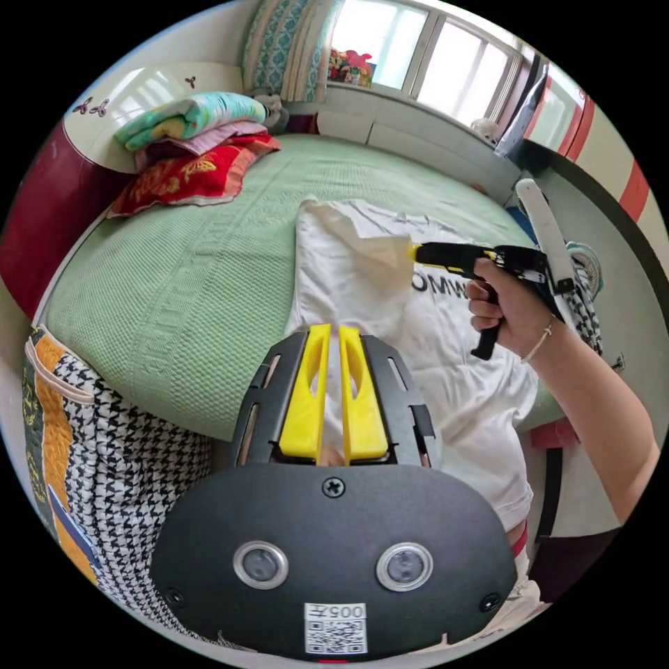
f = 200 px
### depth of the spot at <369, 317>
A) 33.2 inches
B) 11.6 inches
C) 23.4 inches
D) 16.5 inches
B

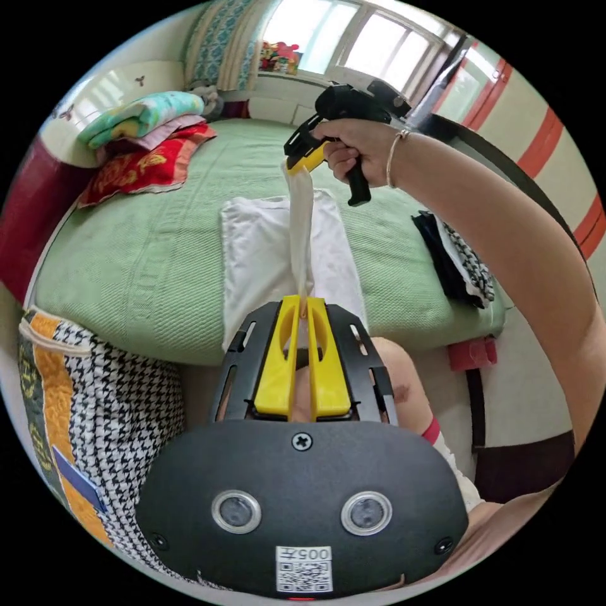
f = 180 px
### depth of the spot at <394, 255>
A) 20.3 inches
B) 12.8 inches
A

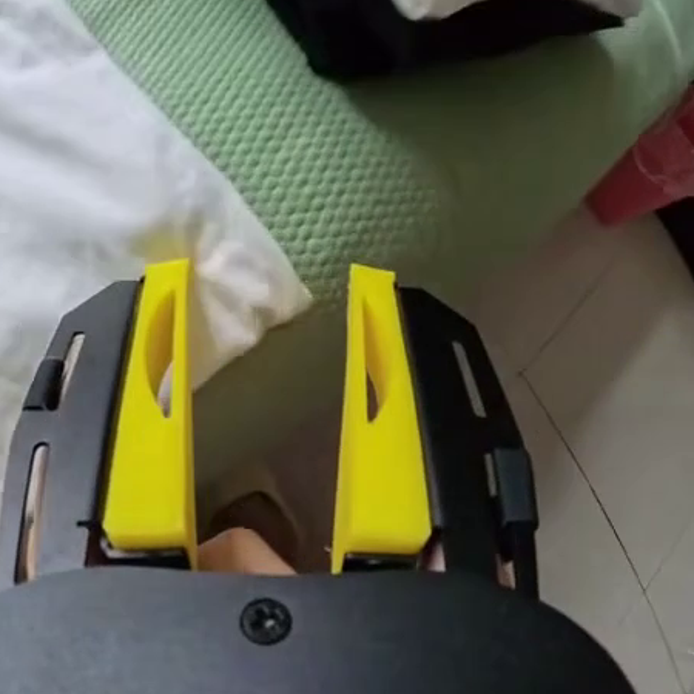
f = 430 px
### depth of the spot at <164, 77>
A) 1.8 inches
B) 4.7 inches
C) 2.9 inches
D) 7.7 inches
D

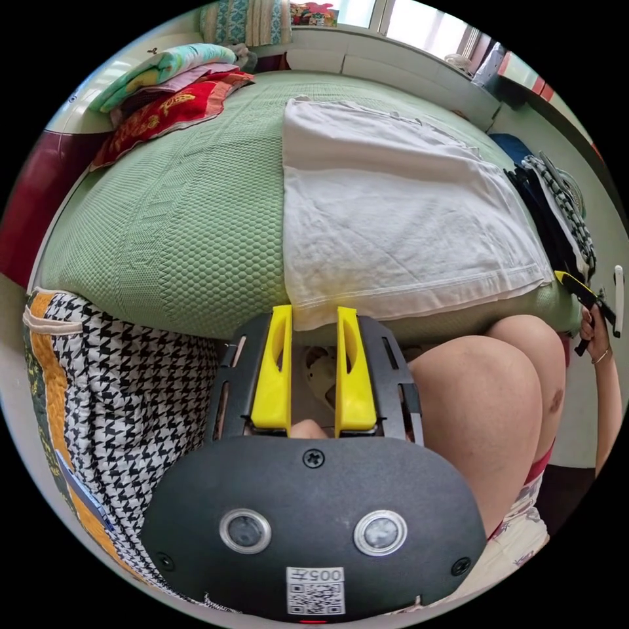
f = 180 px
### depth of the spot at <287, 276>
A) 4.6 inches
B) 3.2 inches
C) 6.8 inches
C

